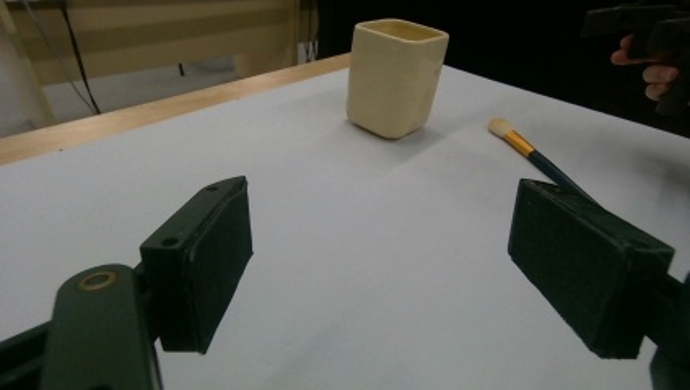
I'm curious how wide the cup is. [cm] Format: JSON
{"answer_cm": 10}
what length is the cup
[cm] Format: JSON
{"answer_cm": 13}
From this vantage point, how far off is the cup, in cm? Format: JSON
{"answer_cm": 36}
